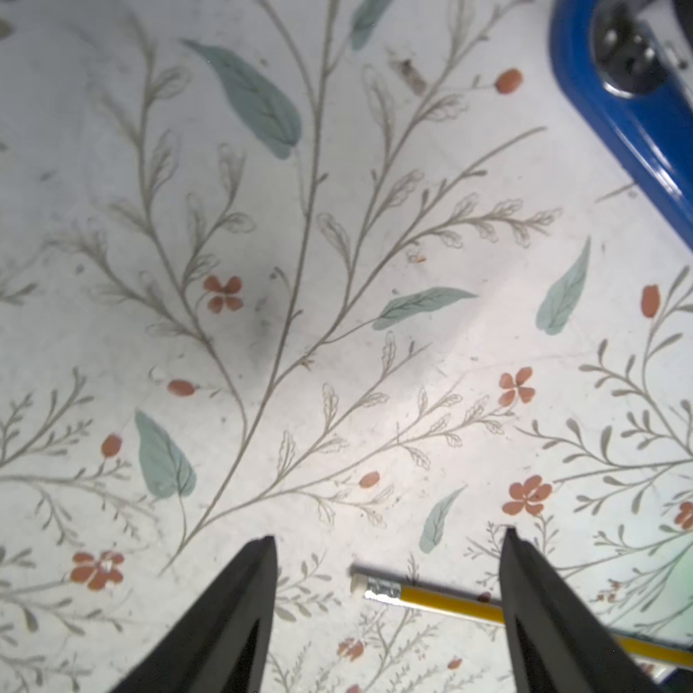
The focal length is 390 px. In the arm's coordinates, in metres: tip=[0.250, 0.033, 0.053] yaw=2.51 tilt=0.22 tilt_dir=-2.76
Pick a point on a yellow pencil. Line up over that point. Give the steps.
Yellow pencil: at (450, 603)
Going straight down, the gripper lands at: (381, 450)
Gap right in the image ≈ 0.029 m
Gap up in the image ≈ -0.070 m
Image right, in the arm's axes = (cos(yaw), sin(yaw)) = (cos(2.51), sin(2.51)) = (-0.807, 0.590)
Image up, in the arm's axes = (-sin(yaw), cos(yaw)) = (-0.590, -0.807)
Move = gap right × image right + gap up × image up = 0.029 × (-0.807, 0.590) + (-0.070) × (-0.590, -0.807) = (0.018, 0.074) m
Goal = tip + move = (0.250, 0.033) + (0.018, 0.074) = (0.268, 0.107) m
Length of the move = √(0.018² + 0.074²) = 0.076 m
Lined up to begin with (within 0.02 m)? 0.076 ≥ 0.02, so no
